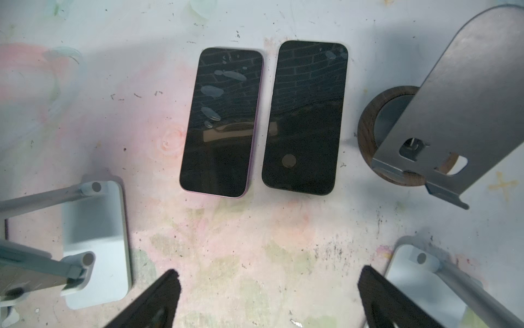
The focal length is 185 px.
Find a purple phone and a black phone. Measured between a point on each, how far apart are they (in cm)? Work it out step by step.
Purple phone: pixel (224, 121), depth ≈ 19.2 cm
Black phone: pixel (306, 119), depth ≈ 18.7 cm
Offset in the image plane ≈ 8.5 cm
Depth offset = 19.2 − 18.7 = 0.5 cm
Distance = √(offset in the image plane² + depth offset²) = √(8.5² + 0.5²) = 8.5 cm
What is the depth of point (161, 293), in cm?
7.8
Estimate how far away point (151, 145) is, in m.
0.204
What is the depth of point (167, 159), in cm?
20.1
